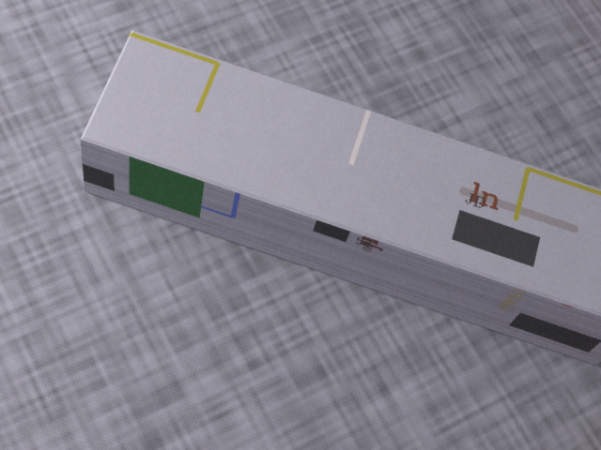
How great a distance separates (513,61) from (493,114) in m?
0.03

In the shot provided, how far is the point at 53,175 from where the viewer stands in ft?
1.24

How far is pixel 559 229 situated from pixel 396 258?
0.176ft

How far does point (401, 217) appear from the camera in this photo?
0.35 metres

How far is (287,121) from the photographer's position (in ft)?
1.17

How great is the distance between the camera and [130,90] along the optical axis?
35.4cm

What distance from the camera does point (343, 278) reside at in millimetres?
376

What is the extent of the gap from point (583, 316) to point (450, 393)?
51 millimetres

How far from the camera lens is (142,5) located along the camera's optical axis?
41.4 cm

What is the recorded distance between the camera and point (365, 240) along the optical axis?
346 mm

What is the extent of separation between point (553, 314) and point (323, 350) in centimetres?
7.6

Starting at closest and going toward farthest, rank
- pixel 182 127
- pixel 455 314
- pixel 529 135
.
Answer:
pixel 182 127, pixel 455 314, pixel 529 135

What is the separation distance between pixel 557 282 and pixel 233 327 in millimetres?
106

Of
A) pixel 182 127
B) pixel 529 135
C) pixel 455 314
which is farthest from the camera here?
pixel 529 135

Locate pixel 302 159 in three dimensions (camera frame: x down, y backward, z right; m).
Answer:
(-0.021, -0.352, 0.001)

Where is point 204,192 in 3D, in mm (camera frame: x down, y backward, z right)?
(-10, -351, -31)

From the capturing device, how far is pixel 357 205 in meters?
0.35

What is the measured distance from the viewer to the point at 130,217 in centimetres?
37.6

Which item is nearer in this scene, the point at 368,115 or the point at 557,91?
the point at 368,115

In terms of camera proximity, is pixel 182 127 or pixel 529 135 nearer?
pixel 182 127

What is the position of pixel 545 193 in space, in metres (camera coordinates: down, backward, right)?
(-0.010, -0.359, 0.080)

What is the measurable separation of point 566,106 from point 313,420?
0.16 m

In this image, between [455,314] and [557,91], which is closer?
[455,314]
